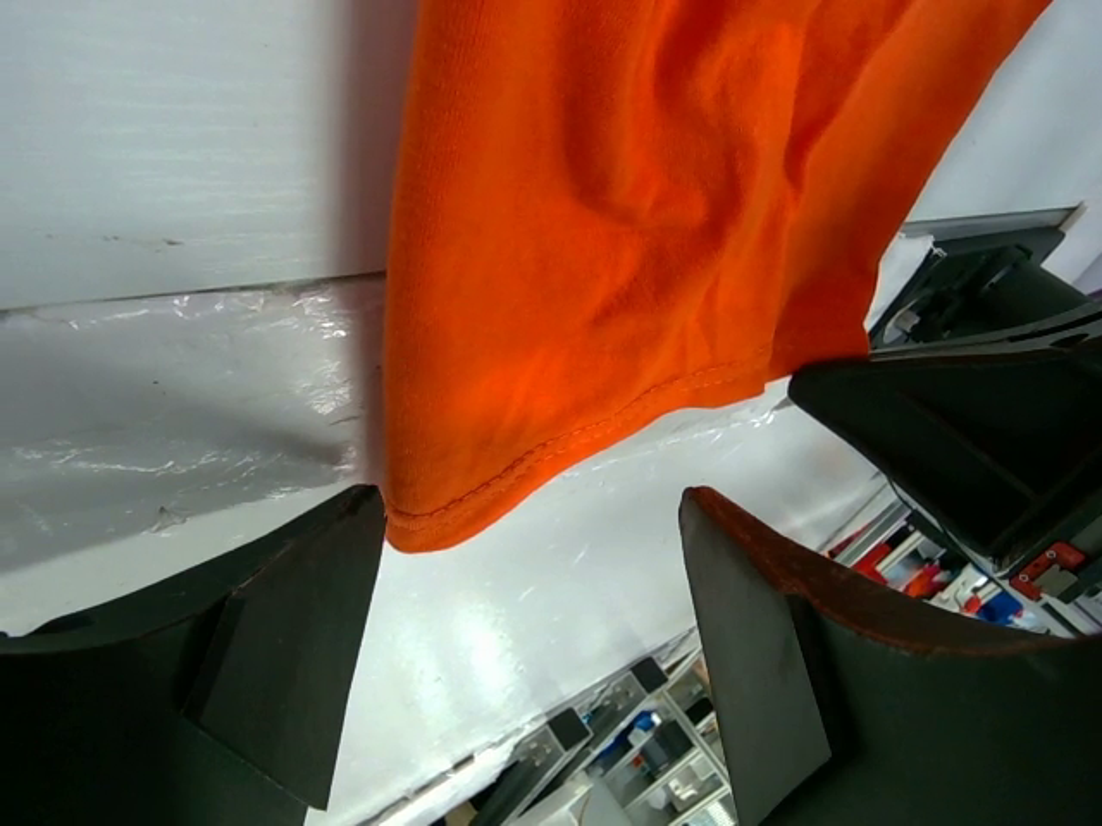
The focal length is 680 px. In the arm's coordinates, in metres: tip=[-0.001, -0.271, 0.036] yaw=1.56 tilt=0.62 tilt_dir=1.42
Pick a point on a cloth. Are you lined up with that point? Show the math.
Cloth: pixel (651, 198)
Going straight down, the gripper lands at: (496, 453)
Error right in the picture ≈ 0.044 m
Error up in the picture ≈ 0.047 m
Picture right, in the arm's axes = (cos(yaw), sin(yaw)) = (cos(1.56), sin(1.56)) = (0.011, 1.000)
Picture up, in the arm's axes = (-sin(yaw), cos(yaw)) = (-1.000, 0.011)
Move = error right × picture right + error up × picture up = 0.044 × (0.011, 1.000) + 0.047 × (-1.000, 0.011) = (-0.047, 0.045) m
Target = tip + move = (-0.001, -0.271) + (-0.047, 0.045) = (-0.048, -0.226) m
Distance to move = √((-0.047)² + 0.045²) = 0.065 m
Lined up (within 0.02 m)? 0.065 ≥ 0.02, so no
